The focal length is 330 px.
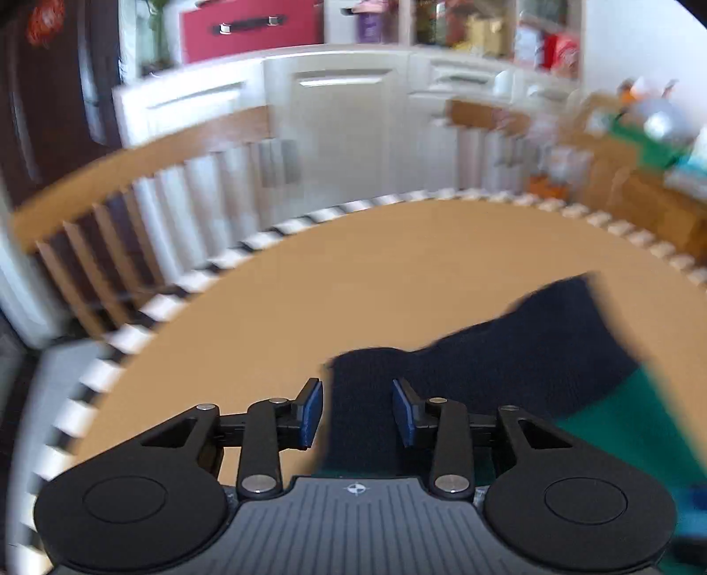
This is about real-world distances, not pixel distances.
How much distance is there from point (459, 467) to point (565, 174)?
1.17 metres

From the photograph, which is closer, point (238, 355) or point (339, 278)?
point (238, 355)

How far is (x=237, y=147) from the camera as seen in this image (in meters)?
0.45

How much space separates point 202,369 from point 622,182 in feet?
3.46

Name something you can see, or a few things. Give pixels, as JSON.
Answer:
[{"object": "green bin", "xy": [636, 137]}]

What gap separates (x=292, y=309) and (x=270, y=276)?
5.2 cm

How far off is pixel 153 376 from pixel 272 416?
0.555 feet

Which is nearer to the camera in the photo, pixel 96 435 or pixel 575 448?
pixel 575 448

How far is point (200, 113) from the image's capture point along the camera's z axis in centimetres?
70.9

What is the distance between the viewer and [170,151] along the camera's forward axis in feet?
1.30

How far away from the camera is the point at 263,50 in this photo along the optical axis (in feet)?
2.20

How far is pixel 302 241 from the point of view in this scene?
338 millimetres

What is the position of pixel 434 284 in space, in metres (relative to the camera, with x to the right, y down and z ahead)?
(0.067, -0.020, 0.283)

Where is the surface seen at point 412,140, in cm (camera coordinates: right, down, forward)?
(17.7, -52.5, 94.8)

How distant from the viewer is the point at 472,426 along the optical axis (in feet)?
0.29

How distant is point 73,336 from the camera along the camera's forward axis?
1.24 m

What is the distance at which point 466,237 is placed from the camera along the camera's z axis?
0.35 m

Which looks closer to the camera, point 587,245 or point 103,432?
point 103,432
